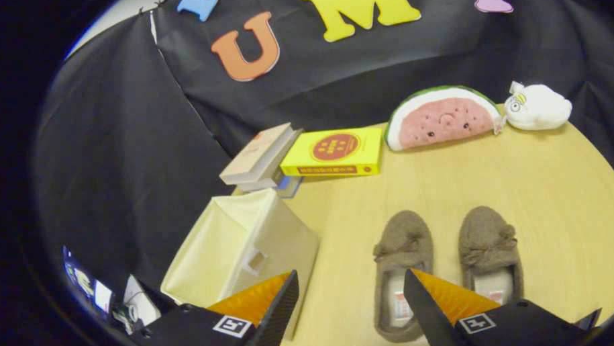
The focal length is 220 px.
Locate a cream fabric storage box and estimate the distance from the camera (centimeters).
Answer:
(243, 246), 26.3 centimeters

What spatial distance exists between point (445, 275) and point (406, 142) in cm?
37.6

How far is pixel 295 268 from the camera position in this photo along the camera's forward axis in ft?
1.09

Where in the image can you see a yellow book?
(334,152)

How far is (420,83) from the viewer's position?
64.7cm

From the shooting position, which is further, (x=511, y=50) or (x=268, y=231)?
(x=511, y=50)

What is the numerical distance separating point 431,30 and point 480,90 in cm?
32.2

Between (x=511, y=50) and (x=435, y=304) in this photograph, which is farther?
(x=511, y=50)

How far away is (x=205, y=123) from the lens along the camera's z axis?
3.564 feet

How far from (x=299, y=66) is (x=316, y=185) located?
0.56 metres

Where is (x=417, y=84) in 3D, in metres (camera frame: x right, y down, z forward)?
(0.384, -0.381, 0.654)

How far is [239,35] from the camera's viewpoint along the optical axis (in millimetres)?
751

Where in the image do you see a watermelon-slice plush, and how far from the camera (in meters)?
(441, 119), 0.426 meters

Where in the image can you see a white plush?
(538,107)

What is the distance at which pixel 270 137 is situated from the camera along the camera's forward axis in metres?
0.72

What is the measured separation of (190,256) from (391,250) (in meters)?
0.38

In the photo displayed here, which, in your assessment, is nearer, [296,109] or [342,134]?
[342,134]

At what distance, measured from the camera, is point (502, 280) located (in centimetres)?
14.8

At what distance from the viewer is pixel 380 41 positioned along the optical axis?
0.60m

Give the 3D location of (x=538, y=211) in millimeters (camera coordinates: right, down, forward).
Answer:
(394, 79, 203)

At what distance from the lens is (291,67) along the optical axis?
2.576 feet
